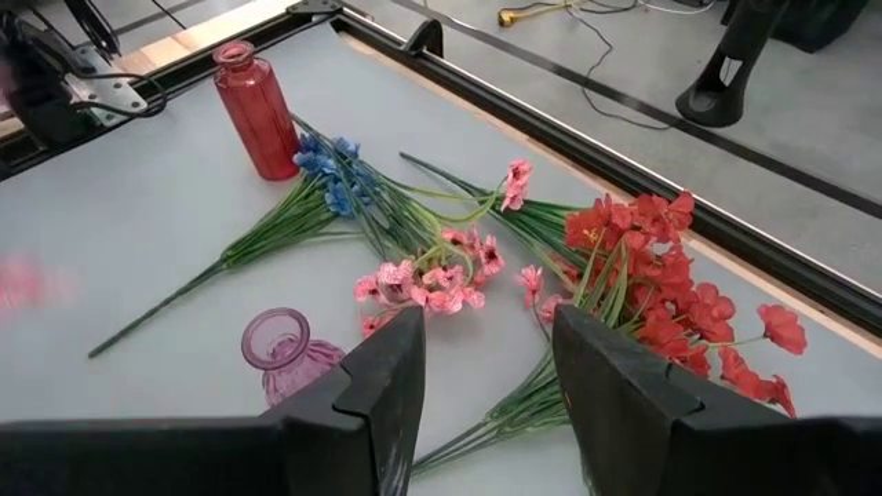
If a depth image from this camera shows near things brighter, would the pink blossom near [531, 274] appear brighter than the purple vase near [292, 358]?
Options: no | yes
no
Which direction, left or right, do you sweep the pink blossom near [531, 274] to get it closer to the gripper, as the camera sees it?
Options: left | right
left
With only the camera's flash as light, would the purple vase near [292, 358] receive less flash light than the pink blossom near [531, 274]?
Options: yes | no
no
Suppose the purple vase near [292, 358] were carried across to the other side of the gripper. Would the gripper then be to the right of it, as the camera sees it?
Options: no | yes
no
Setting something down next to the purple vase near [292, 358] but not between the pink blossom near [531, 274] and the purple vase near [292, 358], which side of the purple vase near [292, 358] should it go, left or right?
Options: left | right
left
